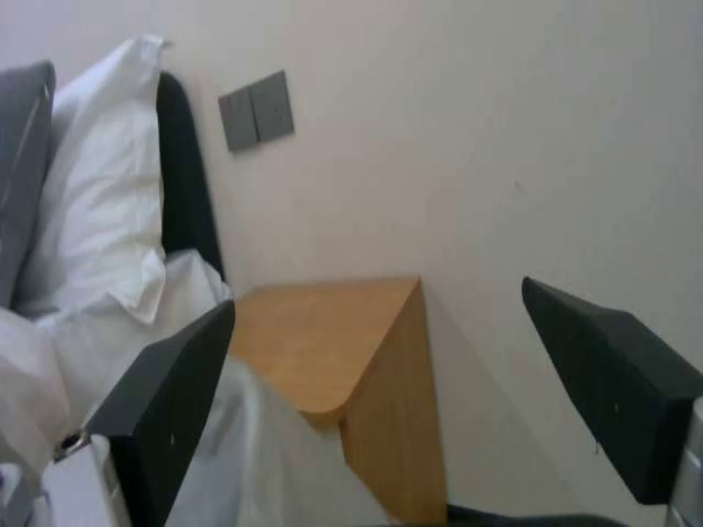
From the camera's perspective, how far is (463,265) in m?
0.620

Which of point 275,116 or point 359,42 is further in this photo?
point 275,116

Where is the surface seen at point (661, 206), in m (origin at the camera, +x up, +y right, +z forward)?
(0.061, 0.426, 0.483)

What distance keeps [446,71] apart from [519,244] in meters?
0.239

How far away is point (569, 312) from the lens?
0.329 ft

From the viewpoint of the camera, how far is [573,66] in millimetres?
490

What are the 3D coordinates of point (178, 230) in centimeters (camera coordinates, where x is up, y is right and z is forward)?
(5.8, -38.9, 79.5)

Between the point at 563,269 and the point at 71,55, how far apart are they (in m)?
1.204

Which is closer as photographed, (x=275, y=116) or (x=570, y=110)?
(x=570, y=110)

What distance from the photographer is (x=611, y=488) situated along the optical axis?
60.1 cm

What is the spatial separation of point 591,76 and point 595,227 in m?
0.161

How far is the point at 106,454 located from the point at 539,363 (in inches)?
25.85

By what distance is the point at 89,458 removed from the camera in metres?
0.069

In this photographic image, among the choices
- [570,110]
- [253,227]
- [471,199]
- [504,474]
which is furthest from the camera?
[253,227]

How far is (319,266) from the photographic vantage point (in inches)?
29.54

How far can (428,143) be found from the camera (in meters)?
0.599

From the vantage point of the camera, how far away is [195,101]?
0.787 m

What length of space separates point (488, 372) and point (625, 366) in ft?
2.005

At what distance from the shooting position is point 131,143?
2.298ft

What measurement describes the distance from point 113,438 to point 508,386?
0.669 meters

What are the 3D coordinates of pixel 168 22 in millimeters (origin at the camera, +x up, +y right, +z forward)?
(397, -398, 767)

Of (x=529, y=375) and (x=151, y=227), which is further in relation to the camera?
(x=151, y=227)

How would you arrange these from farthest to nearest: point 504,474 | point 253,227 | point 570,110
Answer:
point 253,227 > point 504,474 > point 570,110
